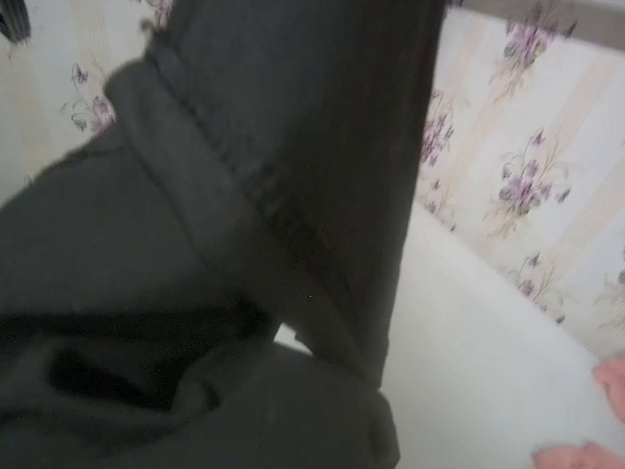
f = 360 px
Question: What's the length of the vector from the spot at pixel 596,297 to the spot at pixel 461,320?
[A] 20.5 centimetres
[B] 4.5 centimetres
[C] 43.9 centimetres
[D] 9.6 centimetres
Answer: [A] 20.5 centimetres

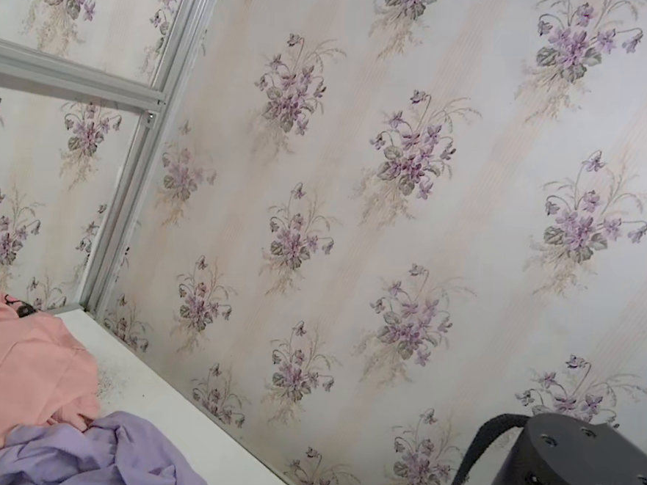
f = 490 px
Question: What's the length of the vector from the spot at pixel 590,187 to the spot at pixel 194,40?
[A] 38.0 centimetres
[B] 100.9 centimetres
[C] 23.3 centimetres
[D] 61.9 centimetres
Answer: [D] 61.9 centimetres

